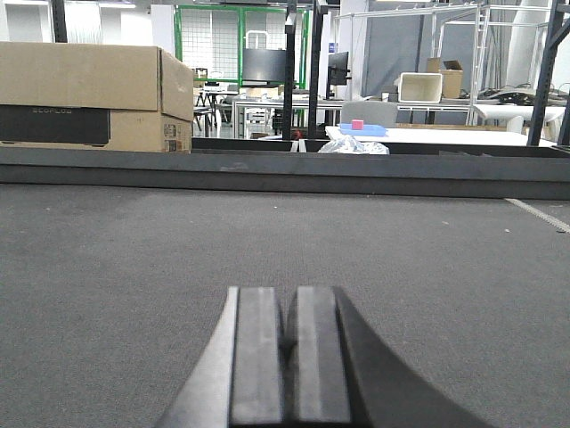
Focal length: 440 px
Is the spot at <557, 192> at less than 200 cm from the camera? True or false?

true

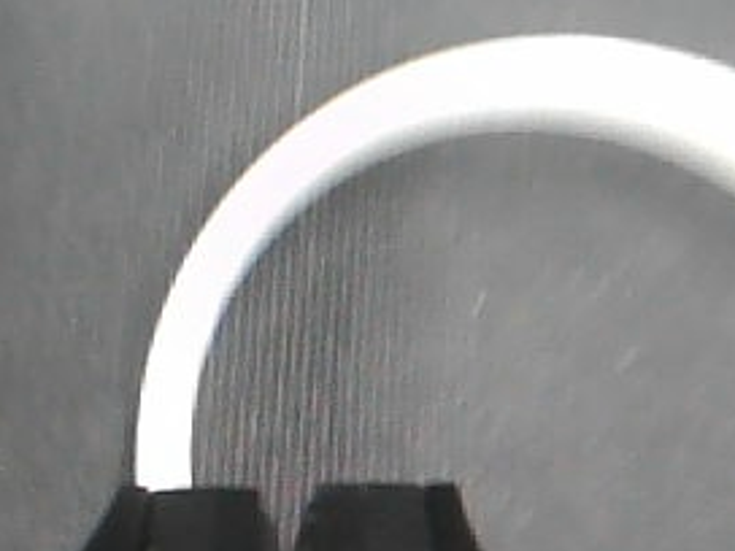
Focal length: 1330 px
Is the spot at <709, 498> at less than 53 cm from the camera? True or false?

true

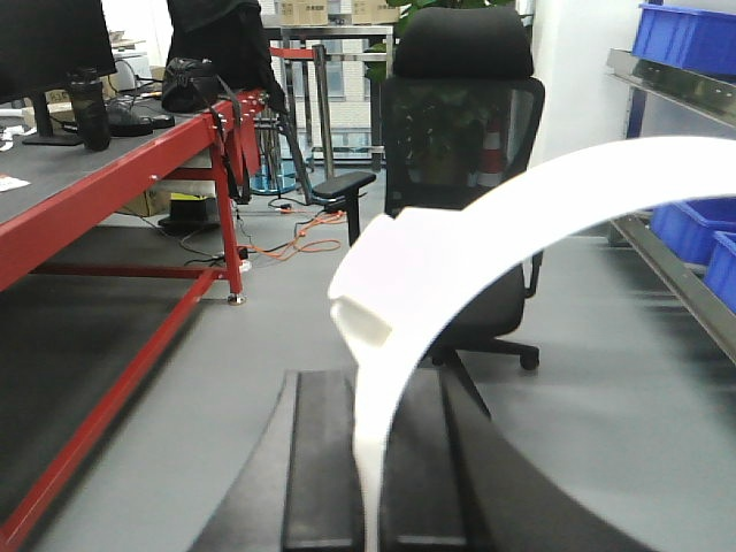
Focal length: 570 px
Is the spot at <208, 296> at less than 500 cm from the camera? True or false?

true

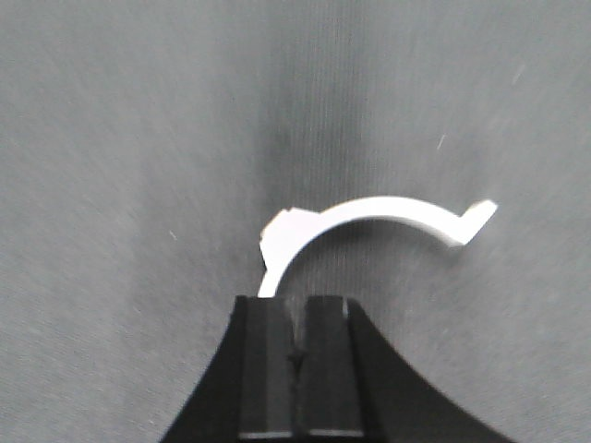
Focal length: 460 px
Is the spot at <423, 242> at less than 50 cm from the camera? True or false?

true

